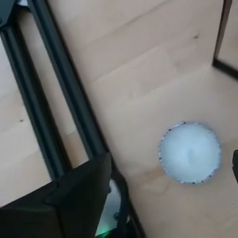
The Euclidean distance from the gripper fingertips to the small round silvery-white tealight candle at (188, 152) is 97mm.
